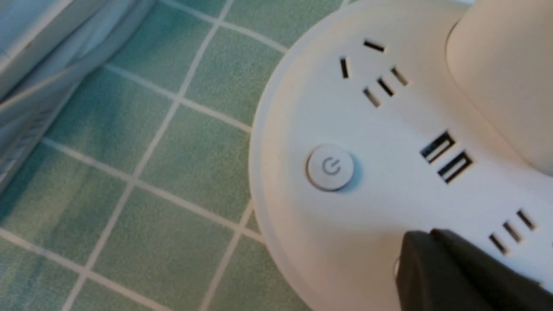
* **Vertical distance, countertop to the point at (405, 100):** 30 mm
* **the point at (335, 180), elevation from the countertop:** 31 mm
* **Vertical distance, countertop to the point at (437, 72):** 30 mm
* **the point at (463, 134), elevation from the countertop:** 30 mm
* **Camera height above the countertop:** 156 mm
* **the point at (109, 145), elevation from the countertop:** 0 mm
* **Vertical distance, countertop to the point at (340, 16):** 26 mm
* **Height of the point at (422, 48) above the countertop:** 30 mm
